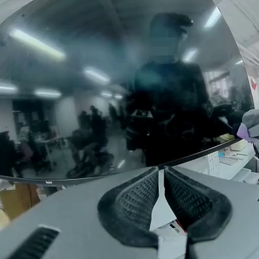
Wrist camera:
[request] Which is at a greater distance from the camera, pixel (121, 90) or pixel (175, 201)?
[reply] pixel (121, 90)
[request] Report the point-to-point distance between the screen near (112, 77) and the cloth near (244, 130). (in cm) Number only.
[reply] 36
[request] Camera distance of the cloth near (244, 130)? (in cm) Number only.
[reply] 18
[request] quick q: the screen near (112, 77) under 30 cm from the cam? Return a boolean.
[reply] True
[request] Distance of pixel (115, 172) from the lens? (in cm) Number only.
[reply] 19
